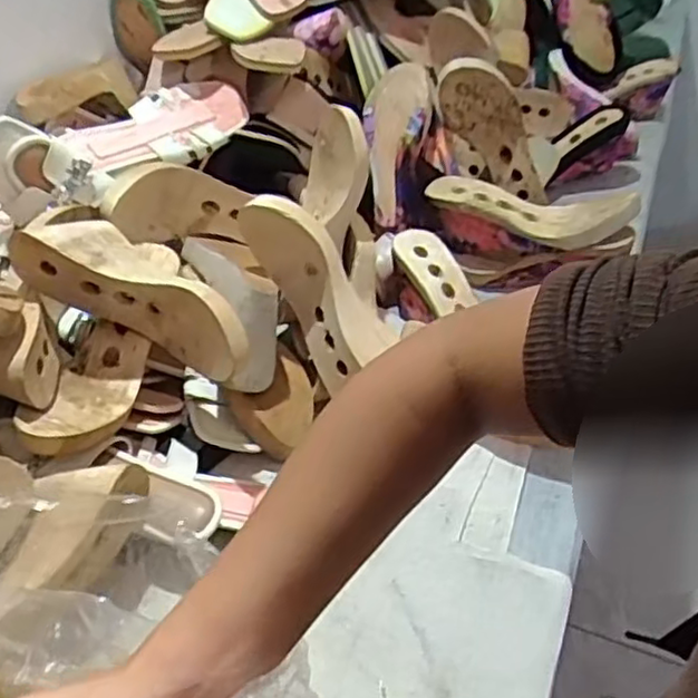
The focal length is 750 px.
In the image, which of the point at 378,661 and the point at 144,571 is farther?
the point at 144,571

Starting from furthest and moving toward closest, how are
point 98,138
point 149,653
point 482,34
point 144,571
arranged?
1. point 482,34
2. point 98,138
3. point 144,571
4. point 149,653

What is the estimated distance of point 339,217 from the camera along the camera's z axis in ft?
2.556

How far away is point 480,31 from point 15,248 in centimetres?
69.3

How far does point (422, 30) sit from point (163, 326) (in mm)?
595

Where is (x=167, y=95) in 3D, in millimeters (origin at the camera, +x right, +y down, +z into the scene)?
(-204, -285, 842)

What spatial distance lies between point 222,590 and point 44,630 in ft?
0.544

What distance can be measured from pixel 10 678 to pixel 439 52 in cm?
85.1

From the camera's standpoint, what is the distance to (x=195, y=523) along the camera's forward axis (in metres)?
0.621

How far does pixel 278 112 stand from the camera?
0.871 m

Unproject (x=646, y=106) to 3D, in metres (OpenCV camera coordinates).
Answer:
(0.452, -0.369, 1.139)

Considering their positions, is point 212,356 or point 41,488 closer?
point 41,488

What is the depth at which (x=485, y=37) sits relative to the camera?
1040 millimetres

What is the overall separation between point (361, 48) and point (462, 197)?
0.891ft

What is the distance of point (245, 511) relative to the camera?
2.164ft

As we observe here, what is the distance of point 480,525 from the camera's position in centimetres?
65.3

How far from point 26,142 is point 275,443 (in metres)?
0.371

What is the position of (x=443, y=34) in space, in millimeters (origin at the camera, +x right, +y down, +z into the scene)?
(120, -401, 954)

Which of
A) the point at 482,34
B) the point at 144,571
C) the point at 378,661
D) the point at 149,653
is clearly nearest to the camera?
the point at 149,653

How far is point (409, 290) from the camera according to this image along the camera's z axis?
2.712 feet

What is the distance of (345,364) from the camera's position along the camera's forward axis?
70.5 cm

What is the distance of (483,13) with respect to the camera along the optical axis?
1048 millimetres

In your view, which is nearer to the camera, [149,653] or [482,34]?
[149,653]
